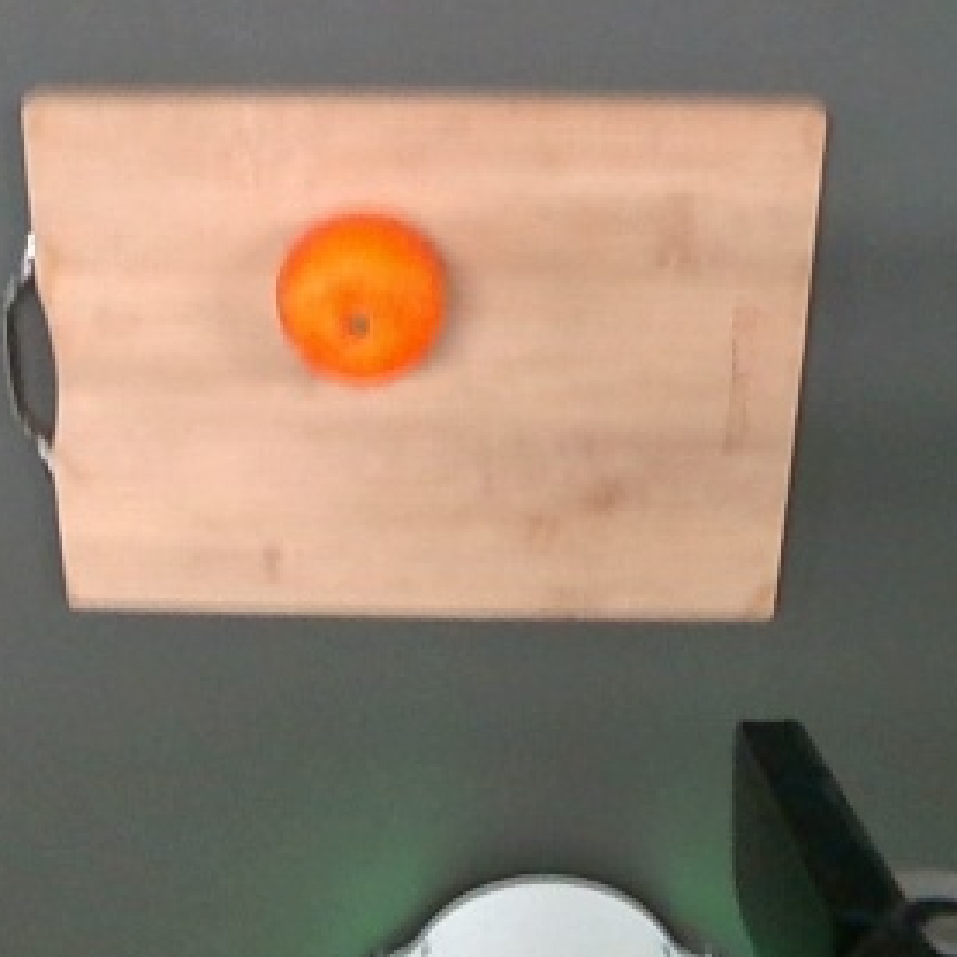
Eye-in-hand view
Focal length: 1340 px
If the arm's fingers were set just wide enough for the small round orange fruit located at 364,274, would they be too wide for the wooden board located at 578,461?
(a) yes
(b) no
(b) no
Would a computed width ratio of the wooden board located at 578,461 over the small round orange fruit located at 364,274 below one be a mistake?
(a) yes
(b) no
(a) yes
